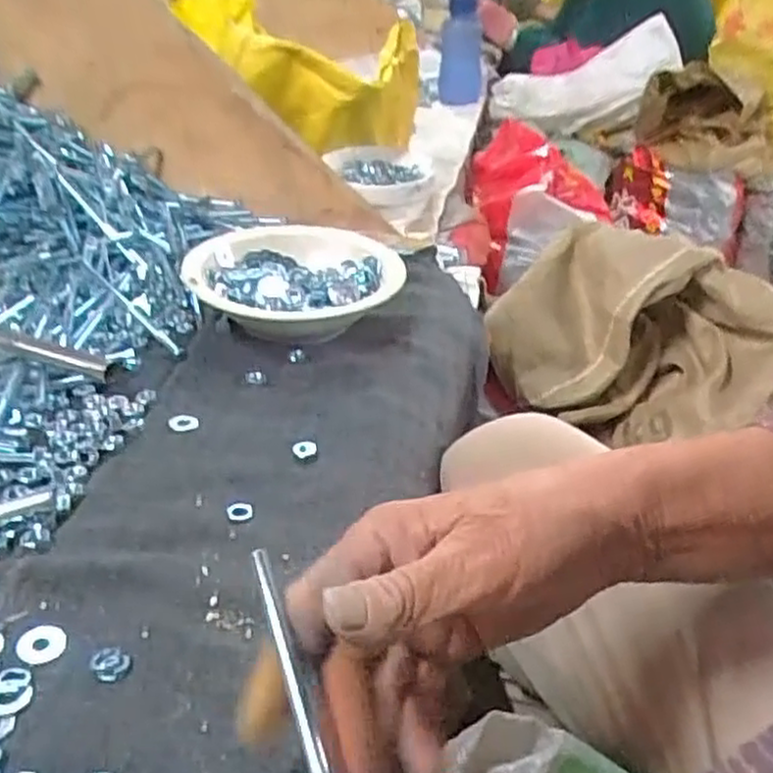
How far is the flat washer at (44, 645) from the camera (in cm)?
32.5
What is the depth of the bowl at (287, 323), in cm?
60.8
